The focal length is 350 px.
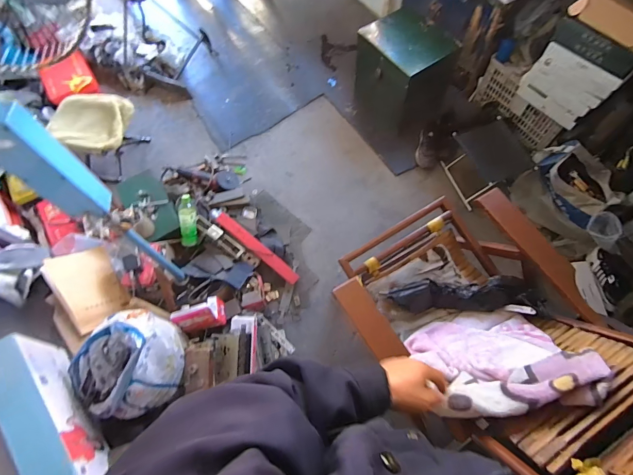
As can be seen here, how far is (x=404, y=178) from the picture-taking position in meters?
1.602

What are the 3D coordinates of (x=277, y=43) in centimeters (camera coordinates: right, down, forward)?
(-19.2, -96.6, 177.1)

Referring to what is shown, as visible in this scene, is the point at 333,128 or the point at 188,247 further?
the point at 333,128

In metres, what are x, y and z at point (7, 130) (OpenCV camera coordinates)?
(-0.481, -0.168, 0.571)

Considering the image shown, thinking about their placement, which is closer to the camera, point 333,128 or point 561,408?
point 561,408

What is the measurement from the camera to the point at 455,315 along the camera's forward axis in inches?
40.81

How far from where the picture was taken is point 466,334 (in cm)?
96.0

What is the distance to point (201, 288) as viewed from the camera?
1.225m

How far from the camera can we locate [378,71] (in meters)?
1.417

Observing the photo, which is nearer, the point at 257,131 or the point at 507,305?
the point at 507,305

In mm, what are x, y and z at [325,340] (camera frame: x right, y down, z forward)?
(34, 372, 1279)

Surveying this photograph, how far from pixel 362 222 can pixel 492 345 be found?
0.684 metres

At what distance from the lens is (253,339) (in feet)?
3.776

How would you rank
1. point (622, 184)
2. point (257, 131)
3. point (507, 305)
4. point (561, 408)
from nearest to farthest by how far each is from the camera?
1. point (561, 408)
2. point (507, 305)
3. point (622, 184)
4. point (257, 131)

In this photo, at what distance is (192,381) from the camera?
1014 mm

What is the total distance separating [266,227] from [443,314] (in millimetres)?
730

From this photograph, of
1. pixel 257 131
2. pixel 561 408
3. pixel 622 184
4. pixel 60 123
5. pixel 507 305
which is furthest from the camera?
pixel 257 131

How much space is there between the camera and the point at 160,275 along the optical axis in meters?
1.166

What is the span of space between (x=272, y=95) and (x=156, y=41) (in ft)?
1.879

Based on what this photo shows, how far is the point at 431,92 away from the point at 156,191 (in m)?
1.145

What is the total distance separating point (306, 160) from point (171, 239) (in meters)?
0.660

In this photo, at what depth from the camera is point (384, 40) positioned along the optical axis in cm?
138.9

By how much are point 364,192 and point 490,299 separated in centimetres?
66.7
